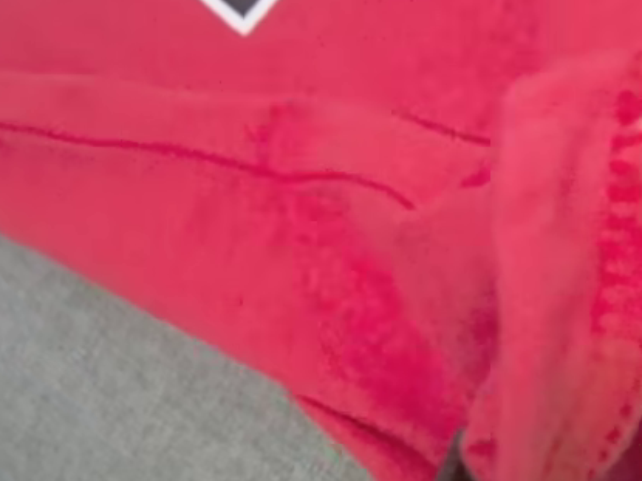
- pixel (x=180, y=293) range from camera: 17 cm
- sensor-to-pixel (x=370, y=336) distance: 14 cm
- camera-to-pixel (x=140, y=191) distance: 17 cm
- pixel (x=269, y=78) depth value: 16 cm
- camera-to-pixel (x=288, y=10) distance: 16 cm
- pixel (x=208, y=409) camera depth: 17 cm
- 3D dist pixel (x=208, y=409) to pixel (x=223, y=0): 9 cm
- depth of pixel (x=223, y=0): 17 cm
